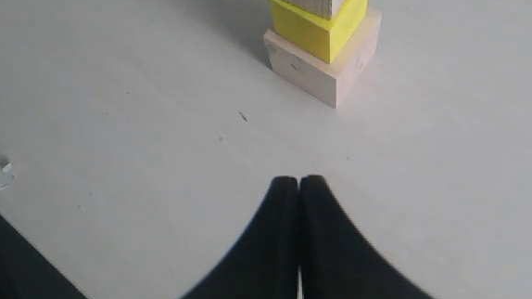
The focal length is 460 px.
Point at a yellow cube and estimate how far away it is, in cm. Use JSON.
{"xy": [320, 36], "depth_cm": 37.1}
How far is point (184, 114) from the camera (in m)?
0.487
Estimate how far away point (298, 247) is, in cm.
9.6
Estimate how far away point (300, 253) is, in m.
0.097
